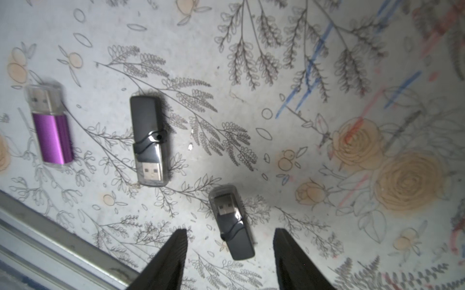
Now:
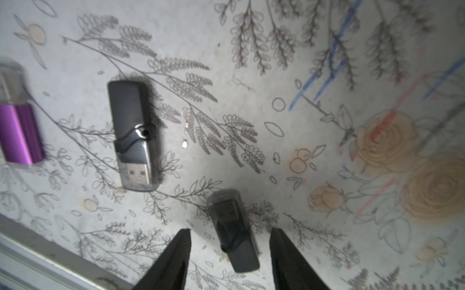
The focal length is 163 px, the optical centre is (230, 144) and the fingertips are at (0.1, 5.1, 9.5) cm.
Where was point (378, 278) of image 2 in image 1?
[362, 266]
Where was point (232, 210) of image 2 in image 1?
[230, 203]
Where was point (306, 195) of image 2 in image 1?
[293, 190]
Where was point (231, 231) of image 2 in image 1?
[229, 222]
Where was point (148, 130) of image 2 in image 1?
[161, 134]
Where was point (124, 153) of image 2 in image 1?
[141, 154]
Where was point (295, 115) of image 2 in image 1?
[281, 122]
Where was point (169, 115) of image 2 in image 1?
[178, 123]
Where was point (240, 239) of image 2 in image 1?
[237, 228]
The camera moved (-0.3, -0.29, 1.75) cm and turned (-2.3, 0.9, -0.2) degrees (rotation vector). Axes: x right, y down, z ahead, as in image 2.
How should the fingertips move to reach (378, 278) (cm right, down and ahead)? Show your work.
Same point in image 1: (362, 266)
Lens distortion: small
Corrected for the turn = (362, 266) rotated by (2.3, -0.9, 0.2) degrees = (354, 255)
Parallax in x = 354 − 378 = -24 px
Pixels from centre = 354 − 230 = 124 px
Depth = (focal length × move right − pixels from centre × move ahead) ÷ parallax = (163 × (-0.3) − 124 × 1.75) ÷ (-24) = (-48.9 − 217) ÷ (-24) = -265.9 ÷ (-24) = 11.1 cm
Right of the camera ≈ 10.2 cm
Down from the camera ≈ 8.5 cm
From the fingertips = (right, down, depth) − fingertips = (10.2, 8.5, 11.1) − (0.1, 5.1, 9.5) = (10.1, 3.4, 1.6) cm
Between the fingers? no
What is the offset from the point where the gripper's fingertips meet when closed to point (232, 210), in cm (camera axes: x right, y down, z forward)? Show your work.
Same point in image 1: (230, 203)
Lens distortion: small
Corrected for the turn = (230, 203) rotated by (2.3, -0.9, 0.2) degrees = (227, 196)
Parallax in y = 196 − 210 = -14 px
Pixels from centre = 196 − 144 = 52 px
Depth = (focal length × move down − pixels from centre × move ahead) ÷ parallax = (163 × (-0.29) − 52 × 1.75) ÷ (-14) = (-47.27 − 91) ÷ (-14) = -138.27 ÷ (-14) = 9.9 cm
Right of the camera ≈ 0.1 cm
Down from the camera ≈ 3.7 cm
From the fingertips = (right, down, depth) − fingertips = (0.1, 3.7, 9.9) − (0.1, 5.1, 9.5) = (0.0, -1.4, 0.4) cm
Between the fingers? maybe
